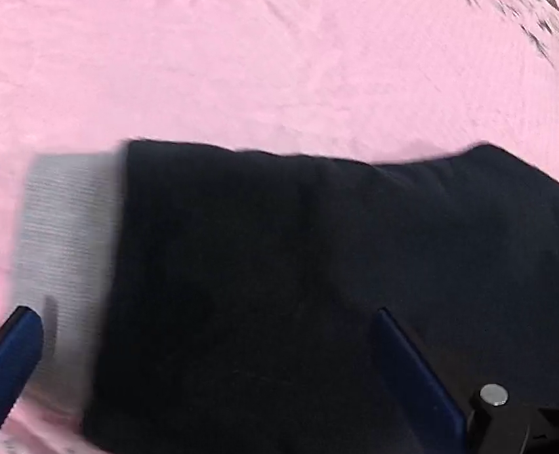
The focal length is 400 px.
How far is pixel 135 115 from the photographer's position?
0.655 ft

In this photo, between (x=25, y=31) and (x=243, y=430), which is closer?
(x=243, y=430)

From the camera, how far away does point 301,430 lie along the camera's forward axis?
122mm

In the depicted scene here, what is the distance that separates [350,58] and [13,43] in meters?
0.226

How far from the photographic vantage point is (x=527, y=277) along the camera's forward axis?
190 millimetres

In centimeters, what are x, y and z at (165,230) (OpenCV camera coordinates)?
(-3.6, 0.1, 12.3)

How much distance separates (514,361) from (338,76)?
19.9 cm

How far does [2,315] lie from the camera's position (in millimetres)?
143

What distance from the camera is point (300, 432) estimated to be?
0.122 metres

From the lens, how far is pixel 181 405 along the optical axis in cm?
11.4

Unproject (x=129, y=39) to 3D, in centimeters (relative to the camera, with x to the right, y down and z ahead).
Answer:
(-9.0, -11.6, 21.8)

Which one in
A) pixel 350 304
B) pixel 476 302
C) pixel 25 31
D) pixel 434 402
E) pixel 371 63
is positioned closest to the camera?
pixel 434 402

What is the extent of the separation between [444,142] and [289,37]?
0.127 m

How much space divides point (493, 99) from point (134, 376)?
0.326 m

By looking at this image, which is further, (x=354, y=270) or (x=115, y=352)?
(x=354, y=270)

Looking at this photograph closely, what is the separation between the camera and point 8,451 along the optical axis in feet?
0.388

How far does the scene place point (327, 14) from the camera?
274mm
